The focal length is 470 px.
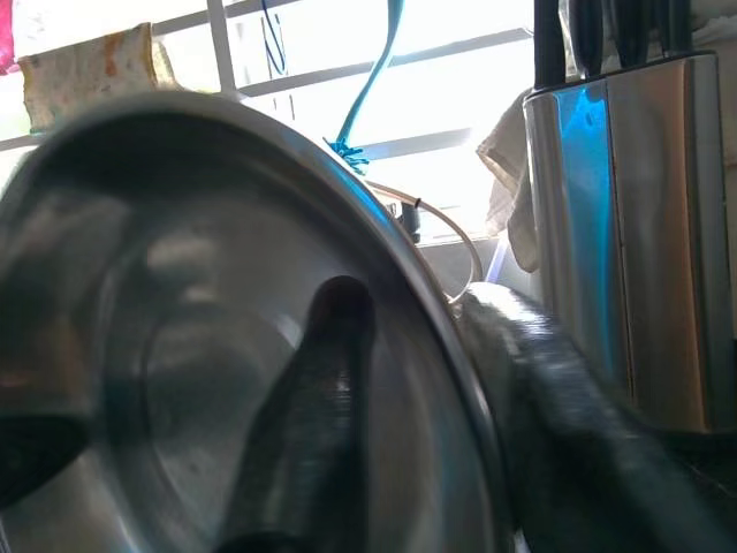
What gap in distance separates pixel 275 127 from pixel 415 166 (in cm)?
53.0

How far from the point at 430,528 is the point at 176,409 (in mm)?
102

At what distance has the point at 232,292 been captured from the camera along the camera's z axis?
0.144m

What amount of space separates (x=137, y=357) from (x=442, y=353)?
0.446 feet

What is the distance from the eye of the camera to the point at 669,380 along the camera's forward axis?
11.45 inches

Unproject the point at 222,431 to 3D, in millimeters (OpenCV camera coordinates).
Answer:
(-48, 51, 154)

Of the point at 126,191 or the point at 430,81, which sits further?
the point at 430,81

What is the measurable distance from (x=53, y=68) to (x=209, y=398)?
27.47 inches

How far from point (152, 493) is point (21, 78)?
729mm

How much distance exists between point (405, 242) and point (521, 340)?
0.080ft

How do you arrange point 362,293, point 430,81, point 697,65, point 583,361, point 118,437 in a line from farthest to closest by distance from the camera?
point 430,81 → point 697,65 → point 118,437 → point 362,293 → point 583,361

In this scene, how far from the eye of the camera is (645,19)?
310 millimetres

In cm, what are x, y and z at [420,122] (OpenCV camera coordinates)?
(6.7, -19.8, 57.9)

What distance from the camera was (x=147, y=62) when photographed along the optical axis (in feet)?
2.009

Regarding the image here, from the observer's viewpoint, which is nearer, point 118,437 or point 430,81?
point 118,437

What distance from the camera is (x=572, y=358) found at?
0.064m

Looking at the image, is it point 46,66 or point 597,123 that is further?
point 46,66

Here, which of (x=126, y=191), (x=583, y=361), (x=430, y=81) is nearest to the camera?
(x=583, y=361)

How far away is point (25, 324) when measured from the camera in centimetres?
15.5

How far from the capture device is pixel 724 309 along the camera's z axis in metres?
0.282

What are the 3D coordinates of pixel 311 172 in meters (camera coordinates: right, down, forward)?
(-0.010, -0.019, 0.082)

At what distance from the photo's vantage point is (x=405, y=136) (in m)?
0.582

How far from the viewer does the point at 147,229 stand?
147 mm
